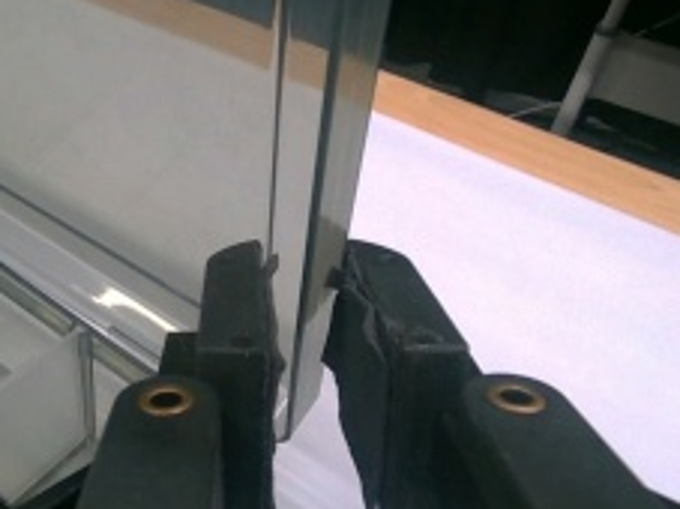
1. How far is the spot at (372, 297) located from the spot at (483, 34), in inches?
Close to 78.8 in.
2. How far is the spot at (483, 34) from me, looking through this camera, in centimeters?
Its depth is about 194.3 cm.
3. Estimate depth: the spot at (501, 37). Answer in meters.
It's about 1.935 m away.
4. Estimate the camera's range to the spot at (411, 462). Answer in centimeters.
The camera is 8.1 cm from the spot at (411, 462).
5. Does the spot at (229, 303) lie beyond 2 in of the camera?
yep
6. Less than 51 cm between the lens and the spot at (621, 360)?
yep
